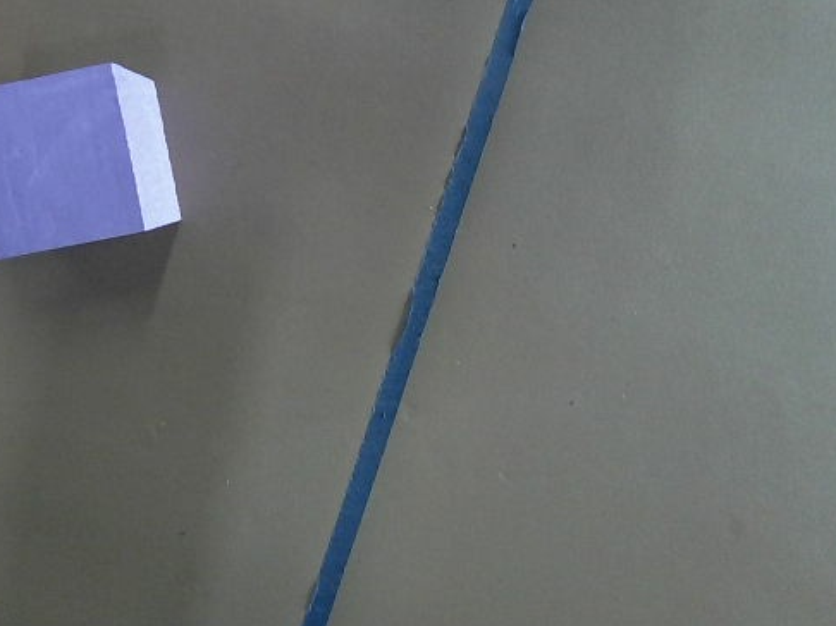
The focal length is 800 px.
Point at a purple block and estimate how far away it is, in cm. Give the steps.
Pixel: (64, 150)
Edge pixels: (48, 76), (82, 243)
Size in the image = √((82 - 48)² + (243 - 76)²) = 170 px
Physical size ≈ 5.9 cm
Depth = focal length · physical size / size in the image = 800 · 5.9 / 170 = 27.8 cm
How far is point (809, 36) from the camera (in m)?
0.327
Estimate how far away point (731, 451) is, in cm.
33.9
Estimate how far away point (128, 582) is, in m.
0.350
